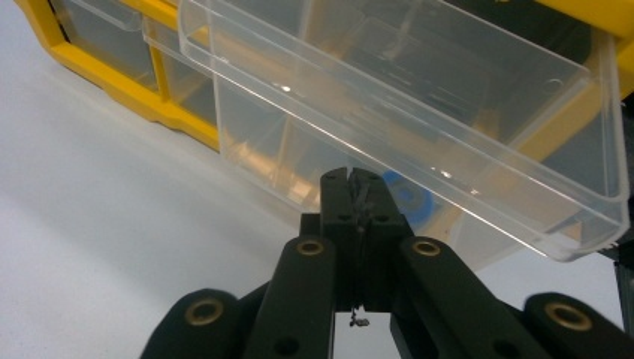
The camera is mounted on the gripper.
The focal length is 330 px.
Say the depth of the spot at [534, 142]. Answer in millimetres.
153 mm.
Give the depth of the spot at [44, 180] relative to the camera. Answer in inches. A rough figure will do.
10 in.
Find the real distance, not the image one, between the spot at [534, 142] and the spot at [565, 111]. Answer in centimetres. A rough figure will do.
2 cm.
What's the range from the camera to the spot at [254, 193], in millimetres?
286 mm.
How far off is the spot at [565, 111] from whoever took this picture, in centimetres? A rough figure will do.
14 cm.
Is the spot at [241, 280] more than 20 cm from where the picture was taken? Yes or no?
Yes.
